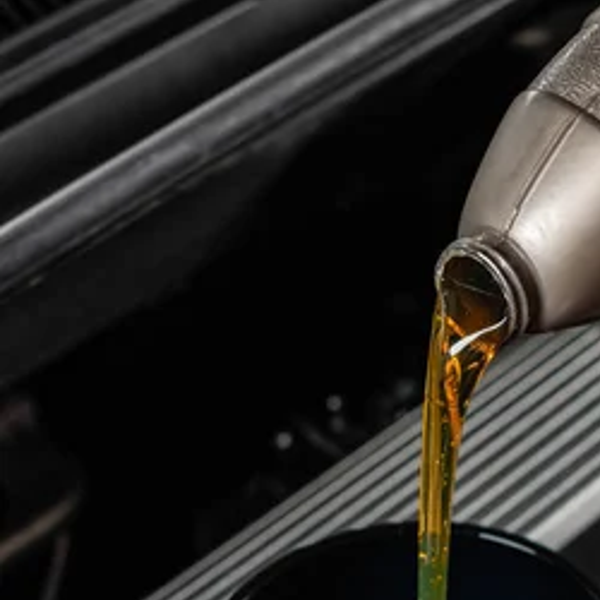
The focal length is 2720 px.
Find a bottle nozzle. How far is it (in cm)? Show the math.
Location: (493, 270)
Edges: (452, 243), (529, 313)
Size in the image = sqrt((529 - 452)^2 + (313 - 243)^2) = 104 px
Physical size: about 3.5 cm
Depth = focal length * physical size / size in the image = 2720 * 3.5 / 104 = 91.5 cm
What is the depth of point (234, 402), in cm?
128.8
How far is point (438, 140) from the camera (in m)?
1.265
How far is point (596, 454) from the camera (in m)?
1.212
